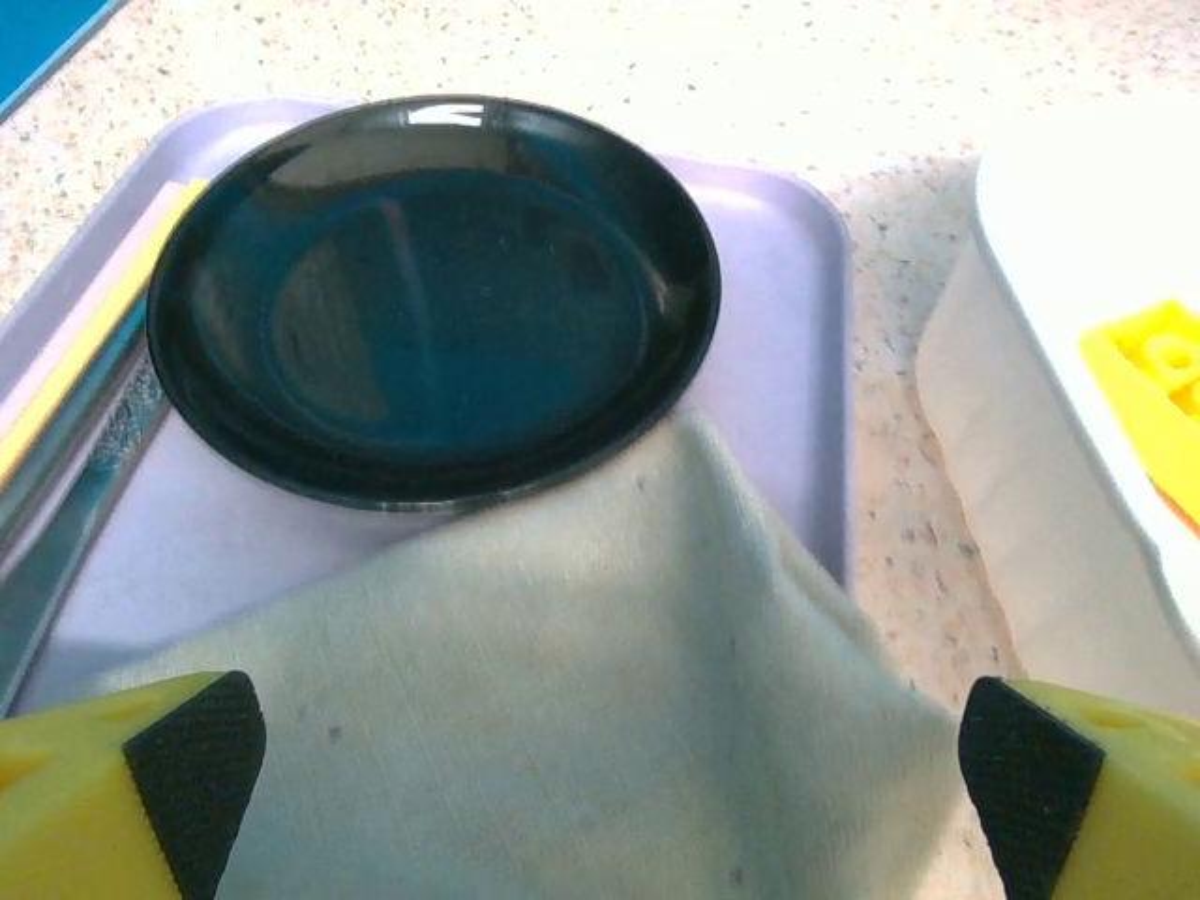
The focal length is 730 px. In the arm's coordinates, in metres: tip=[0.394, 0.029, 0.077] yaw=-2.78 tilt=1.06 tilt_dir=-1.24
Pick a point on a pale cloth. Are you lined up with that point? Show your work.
Pale cloth: pixel (565, 696)
Spot straight below the gripper: (590, 791)
Error right in the picture ≈ -0.006 m
Error up in the picture ≈ 0.018 m
Picture right, in the arm's axes = (cos(yaw), sin(yaw)) = (cos(-2.78), sin(-2.78)) = (-0.935, -0.354)
Picture up, in the arm's axes = (-sin(yaw), cos(yaw)) = (0.354, -0.935)
Move = error right * picture right + error up * picture up = -0.006 * (-0.935, -0.354) + 0.018 * (0.354, -0.935) = (0.012, -0.015) m
New position = tip + move = (0.394, 0.029) + (0.012, -0.015) = (0.406, 0.014) m
Length of the move = sqrt(0.012^2 + (-0.015)^2) = 0.019 m
Lined up (within 0.02 m)? 0.019 < 0.02, so yes
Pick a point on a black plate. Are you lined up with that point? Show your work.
Black plate: pixel (434, 302)
Spot straight below the gripper: (590, 791)
Error right in the picture ≈ -0.048 m
Error up in the picture ≈ 0.126 m
Picture right, in the arm's axes = (cos(yaw), sin(yaw)) = (cos(-2.78), sin(-2.78)) = (-0.935, -0.354)
Picture up, in the arm's axes = (-sin(yaw), cos(yaw)) = (0.354, -0.935)
Move = error right * picture right + error up * picture up = -0.048 * (-0.935, -0.354) + 0.126 * (0.354, -0.935) = (0.089, -0.101) m
New position = tip + move = (0.394, 0.029) + (0.089, -0.101) = (0.483, -0.072) m
Length of the move = sqrt(0.089^2 + (-0.101)^2) = 0.135 m
Lined up (within 0.02 m)? 0.135 >= 0.02, so no
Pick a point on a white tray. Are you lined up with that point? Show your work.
White tray: pixel (1050, 359)
Spot straight below the gripper: (590, 791)
Error right in the picture ≈ 0.079 m
Error up in the picture ≈ 0.065 m
Picture right, in the arm's axes = (cos(yaw), sin(yaw)) = (cos(-2.78), sin(-2.78)) = (-0.935, -0.354)
Picture up, in the arm's axes = (-sin(yaw), cos(yaw)) = (0.354, -0.935)
Move = error right * picture right + error up * picture up = 0.079 * (-0.935, -0.354) + 0.065 * (0.354, -0.935) = (-0.051, -0.089) m
New position = tip + move = (0.394, 0.029) + (-0.051, -0.089) = (0.343, -0.060) m
Length of the move = sqrt((-0.051)^2 + (-0.089)^2) = 0.103 m
Lined up (within 0.02 m)? 0.103 >= 0.02, so no
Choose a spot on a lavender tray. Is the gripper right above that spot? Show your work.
Lavender tray: pixel (797, 394)
Spot straight below the gripper: (590, 791)
Error right in the picture ≈ 0.055 m
Error up in the picture ≈ 0.103 m
Picture right, in the arm's axes = (cos(yaw), sin(yaw)) = (cos(-2.78), sin(-2.78)) = (-0.935, -0.354)
Picture up, in the arm's axes = (-sin(yaw), cos(yaw)) = (0.354, -0.935)
Move = error right * picture right + error up * picture up = 0.055 * (-0.935, -0.354) + 0.103 * (0.354, -0.935) = (-0.015, -0.116) m
New position = tip + move = (0.394, 0.029) + (-0.015, -0.116) = (0.379, -0.087) m
Length of the move = sqrt((-0.015)^2 + (-0.116)^2) = 0.117 m
Lined up (within 0.02 m)? 0.117 >= 0.02, so no
